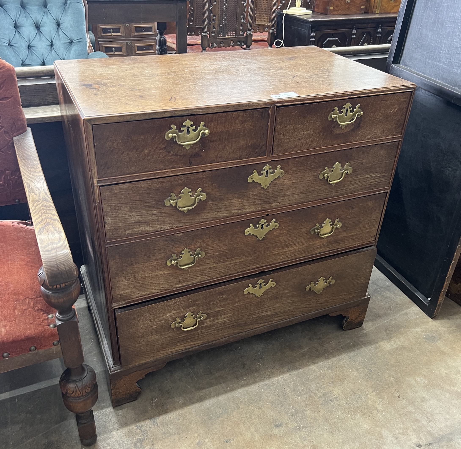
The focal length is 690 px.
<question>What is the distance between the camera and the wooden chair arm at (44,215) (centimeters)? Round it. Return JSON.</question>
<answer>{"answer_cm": 164}</answer>
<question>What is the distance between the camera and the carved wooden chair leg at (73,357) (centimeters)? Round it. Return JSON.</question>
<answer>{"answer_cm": 169}</answer>
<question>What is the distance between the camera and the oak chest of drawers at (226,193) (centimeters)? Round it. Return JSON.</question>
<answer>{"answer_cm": 180}</answer>
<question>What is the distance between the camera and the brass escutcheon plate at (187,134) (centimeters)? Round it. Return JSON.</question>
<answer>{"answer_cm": 167}</answer>
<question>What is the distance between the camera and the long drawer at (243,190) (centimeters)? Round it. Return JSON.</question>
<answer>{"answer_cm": 182}</answer>
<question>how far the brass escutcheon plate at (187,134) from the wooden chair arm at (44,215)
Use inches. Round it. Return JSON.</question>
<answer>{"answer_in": 16}</answer>
